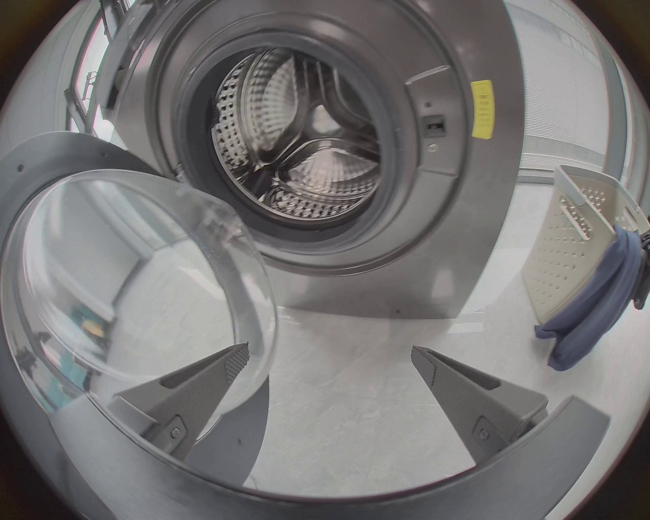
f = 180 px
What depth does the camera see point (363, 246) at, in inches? About 10.9 in from the camera.
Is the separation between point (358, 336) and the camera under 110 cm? Yes
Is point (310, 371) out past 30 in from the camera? No
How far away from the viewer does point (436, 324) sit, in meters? About 0.420 m.
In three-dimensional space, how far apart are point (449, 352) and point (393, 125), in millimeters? Straight line: 497 mm.
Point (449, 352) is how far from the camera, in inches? Roughly 14.2 in.
